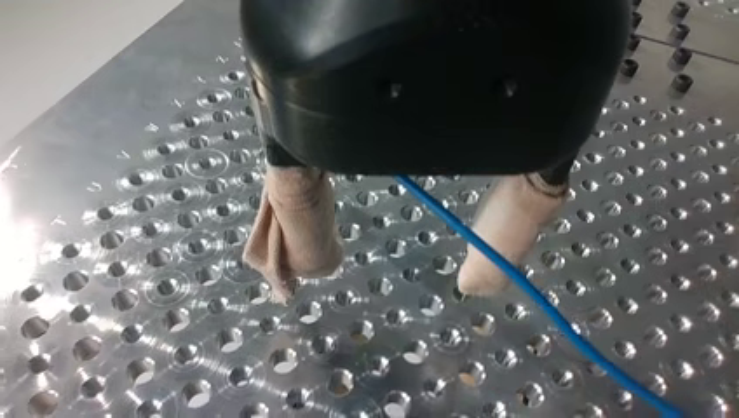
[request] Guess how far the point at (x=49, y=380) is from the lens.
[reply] 167 mm
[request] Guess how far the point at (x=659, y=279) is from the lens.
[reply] 213 mm
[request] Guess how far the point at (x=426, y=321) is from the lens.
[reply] 192 mm
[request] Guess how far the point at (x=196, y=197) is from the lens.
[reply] 218 mm
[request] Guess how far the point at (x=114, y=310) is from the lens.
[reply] 184 mm
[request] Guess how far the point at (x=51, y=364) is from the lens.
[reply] 170 mm
